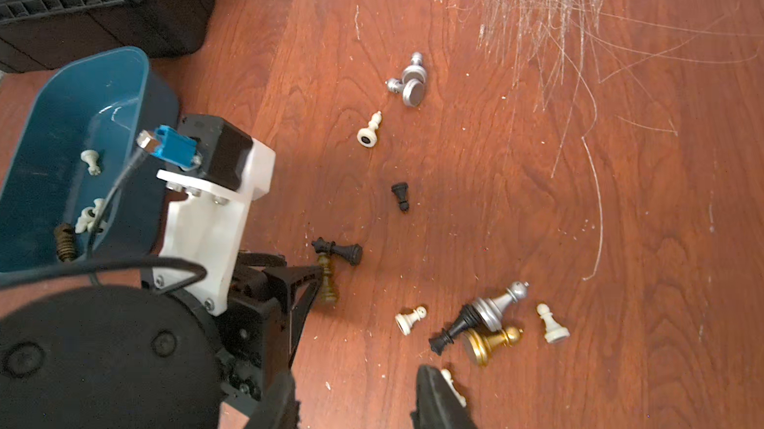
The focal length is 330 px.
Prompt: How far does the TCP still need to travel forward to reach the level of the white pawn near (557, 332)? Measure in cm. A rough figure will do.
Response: 10 cm

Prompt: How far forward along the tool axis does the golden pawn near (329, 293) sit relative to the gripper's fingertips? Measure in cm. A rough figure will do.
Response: 16 cm

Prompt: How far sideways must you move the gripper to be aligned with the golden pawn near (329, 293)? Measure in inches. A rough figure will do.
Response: Left: 1 in

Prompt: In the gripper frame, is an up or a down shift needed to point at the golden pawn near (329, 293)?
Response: Down

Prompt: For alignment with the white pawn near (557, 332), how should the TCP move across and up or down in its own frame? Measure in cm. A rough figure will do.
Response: Right: 13 cm, down: 9 cm

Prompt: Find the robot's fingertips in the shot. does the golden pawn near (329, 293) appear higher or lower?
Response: Higher

